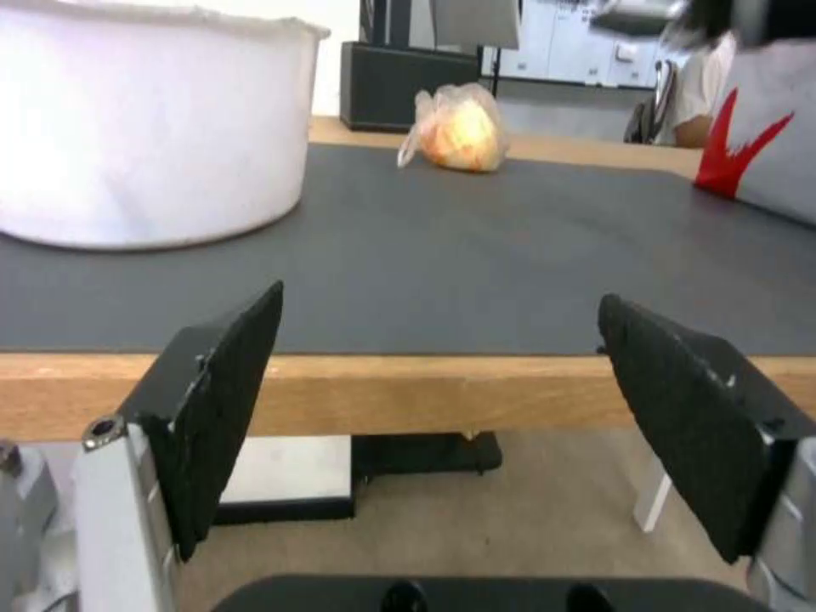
Could you tell me the width of the small bag?
=> 10.1 cm
Which is the far one, the small bag or the bowl?
=> the small bag
Taking depth into account, what's the distance between the bowl and the small bag?
=> 30.8 cm
